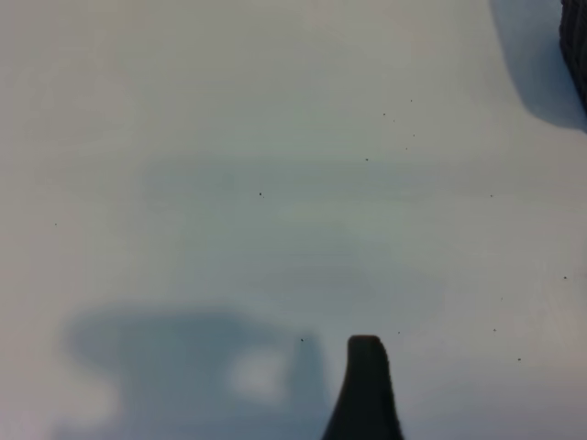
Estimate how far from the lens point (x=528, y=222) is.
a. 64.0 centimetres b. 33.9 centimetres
b
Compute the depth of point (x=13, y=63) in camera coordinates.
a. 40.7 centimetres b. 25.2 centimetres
a
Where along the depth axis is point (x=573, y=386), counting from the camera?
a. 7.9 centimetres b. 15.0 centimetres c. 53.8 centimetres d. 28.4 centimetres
d
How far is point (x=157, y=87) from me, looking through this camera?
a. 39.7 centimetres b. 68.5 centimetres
a
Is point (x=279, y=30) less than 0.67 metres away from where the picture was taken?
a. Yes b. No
a
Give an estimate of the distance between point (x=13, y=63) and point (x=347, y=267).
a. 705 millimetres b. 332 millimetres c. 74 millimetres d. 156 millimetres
b
